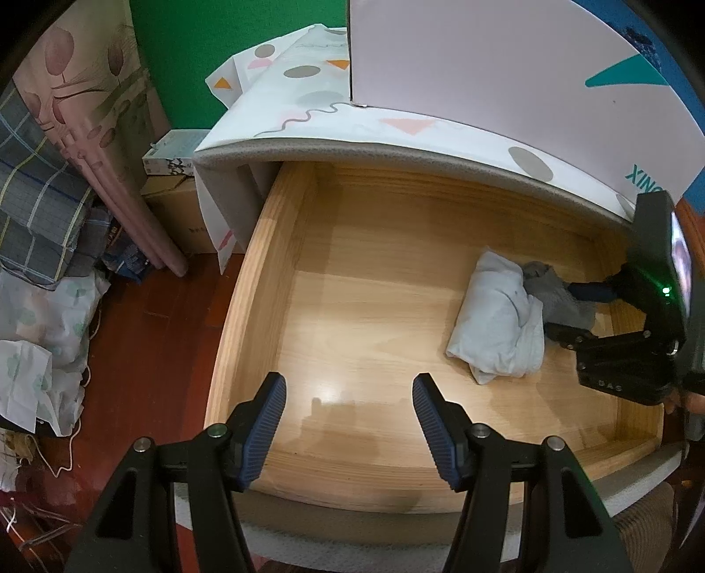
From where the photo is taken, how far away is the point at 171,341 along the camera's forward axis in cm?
55.2

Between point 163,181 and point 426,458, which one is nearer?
point 426,458

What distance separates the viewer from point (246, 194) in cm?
18.2

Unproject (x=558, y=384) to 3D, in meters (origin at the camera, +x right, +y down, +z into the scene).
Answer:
(0.210, 0.081, 0.203)

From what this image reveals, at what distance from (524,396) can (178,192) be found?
62.1 cm

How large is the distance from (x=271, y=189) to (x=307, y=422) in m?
0.190

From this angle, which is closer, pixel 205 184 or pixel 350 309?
pixel 205 184

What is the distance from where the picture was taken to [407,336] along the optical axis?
22.6 cm

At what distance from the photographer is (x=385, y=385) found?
0.692 feet

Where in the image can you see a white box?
(507, 75)

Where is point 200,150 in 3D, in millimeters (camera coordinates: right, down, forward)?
(-91, -93, 129)

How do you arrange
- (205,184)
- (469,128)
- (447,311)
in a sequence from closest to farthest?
(469,128)
(205,184)
(447,311)

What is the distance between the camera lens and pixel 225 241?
0.263 metres

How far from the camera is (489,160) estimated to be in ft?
0.384

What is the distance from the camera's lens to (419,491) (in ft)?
0.388

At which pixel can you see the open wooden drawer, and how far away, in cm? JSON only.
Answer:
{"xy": [260, 247], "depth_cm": 17.6}

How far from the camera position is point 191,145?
43.3 centimetres

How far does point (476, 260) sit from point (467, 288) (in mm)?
51

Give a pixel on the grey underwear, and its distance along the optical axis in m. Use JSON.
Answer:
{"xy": [555, 295], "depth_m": 0.200}
